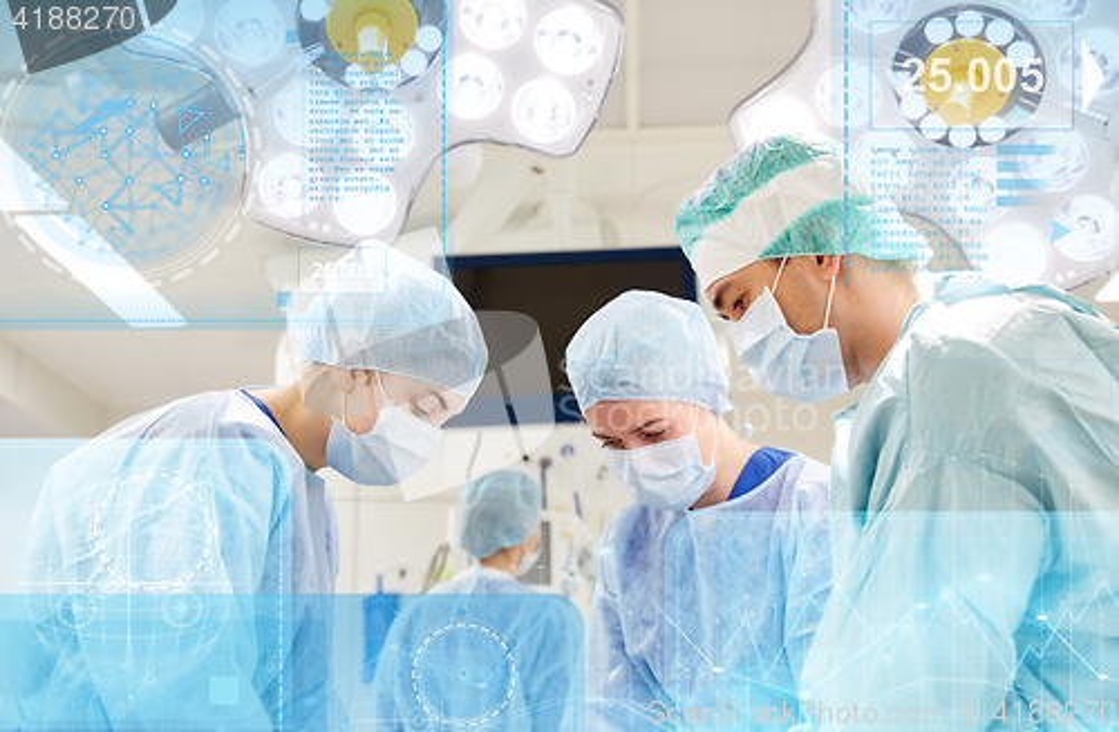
the depth at the spot at (x=446, y=614)? Answer: Roughly 1.54m.
Find the distance between the green surgical cap at (x=788, y=211) and the camera. Answer: 1.54m or so.
What's the range from the camera to the spot at (x=135, y=48)? Answer: Around 1.60m.
Estimate, in the real 3D scene, the distance from the surgical face mask at (x=788, y=352) to the blue surgical cap at (x=392, y=321). Answer: About 0.43m apart.
Quick check: how far is the green surgical cap at (x=788, y=211) from the spot at (x=486, y=433)? Answer: About 0.41m.
Quick one: depth of the surgical face mask at (x=788, y=352)? Answer: Maybe 1.54m.
